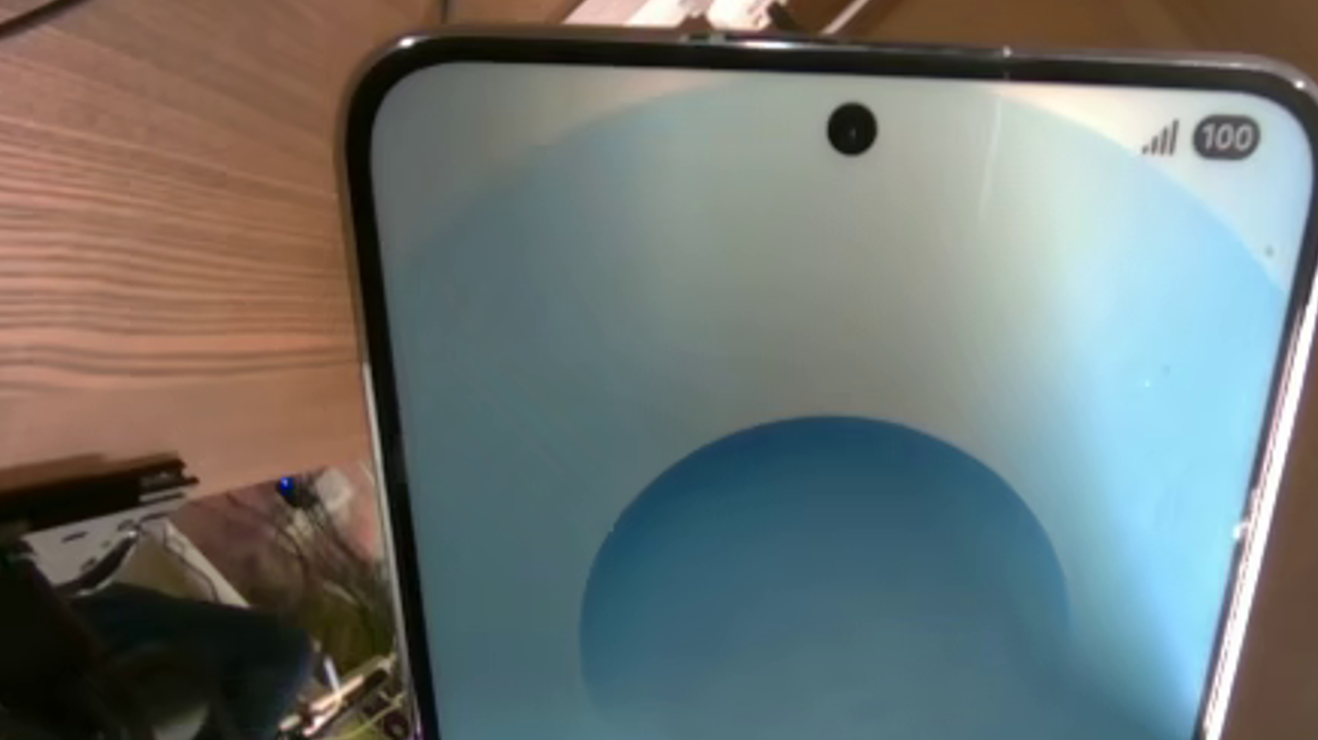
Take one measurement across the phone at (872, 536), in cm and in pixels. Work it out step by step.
Real size ≈ 6.9 cm
Edges: (391, 536), (1262, 536)
Size in the image = 1262 − 391 = 871 px
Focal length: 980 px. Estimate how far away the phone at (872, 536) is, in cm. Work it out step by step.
Distance from the camera = focal length × real size / size in the image = 980 × 6.9 / 871 = 7.8 cm
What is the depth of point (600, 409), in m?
0.072
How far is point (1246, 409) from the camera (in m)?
0.075
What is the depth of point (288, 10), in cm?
35.0
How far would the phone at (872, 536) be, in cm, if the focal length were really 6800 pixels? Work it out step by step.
Distance from the camera = focal length × real size / size in the image = 6800 × 6.9 / 871 = 53.9 cm
